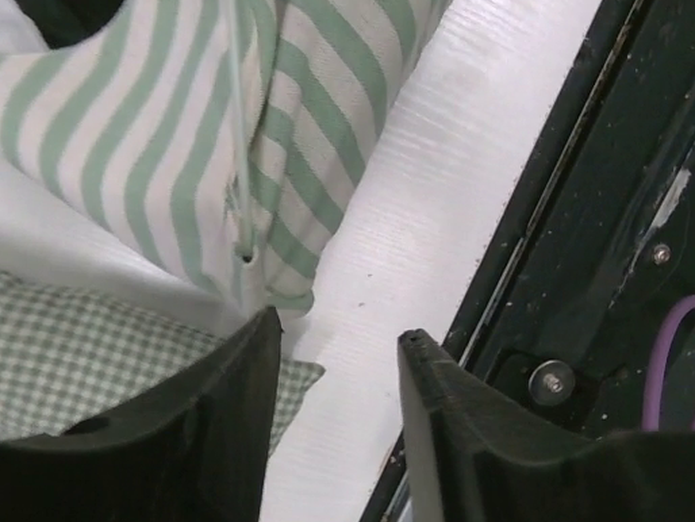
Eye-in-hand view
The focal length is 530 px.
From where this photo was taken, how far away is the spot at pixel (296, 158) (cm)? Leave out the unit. 18.8
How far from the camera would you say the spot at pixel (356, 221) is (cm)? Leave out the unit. 28.4
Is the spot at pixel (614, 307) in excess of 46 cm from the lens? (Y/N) N.
